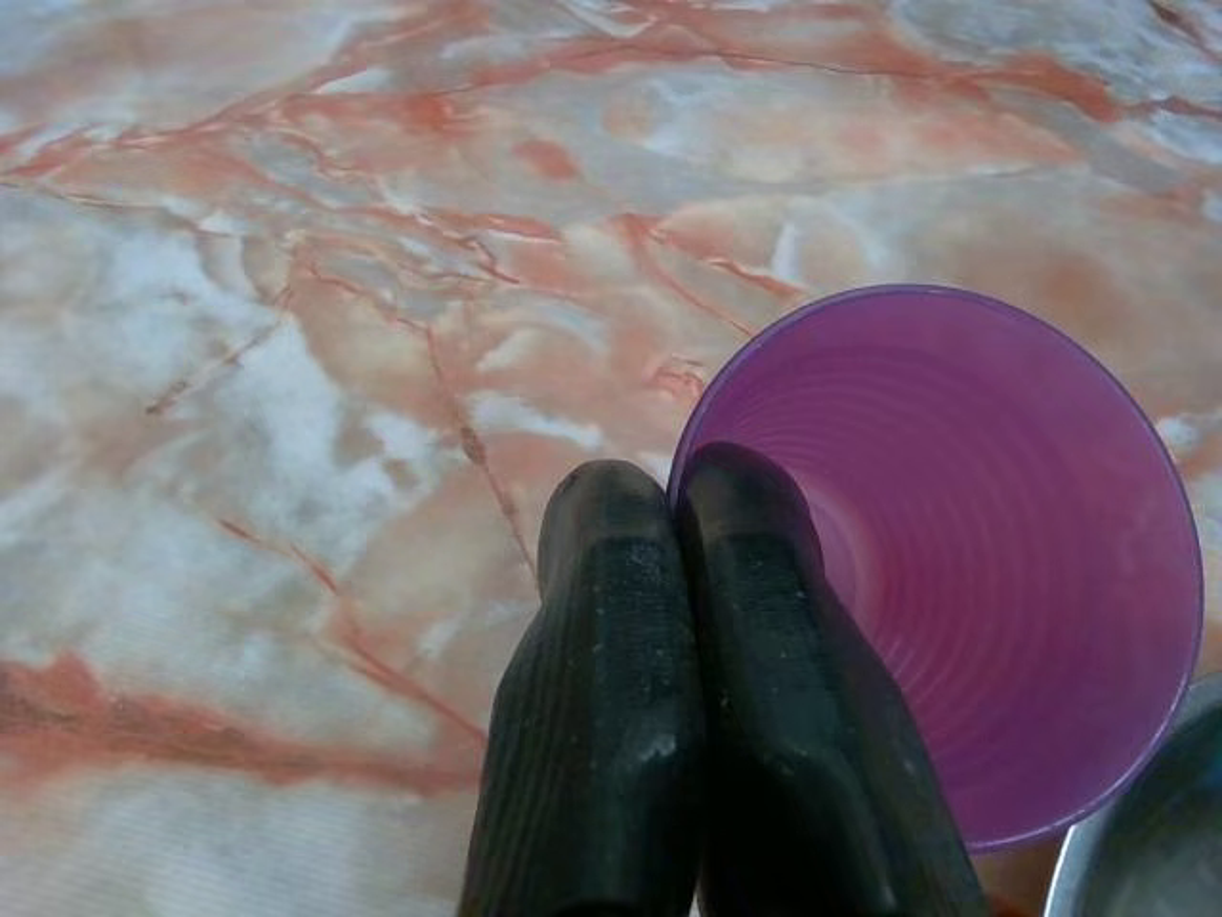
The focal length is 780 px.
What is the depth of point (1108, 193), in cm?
31.7
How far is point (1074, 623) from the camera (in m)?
0.12
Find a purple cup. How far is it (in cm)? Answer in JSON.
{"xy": [995, 491], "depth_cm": 13.9}
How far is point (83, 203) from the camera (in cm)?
24.2
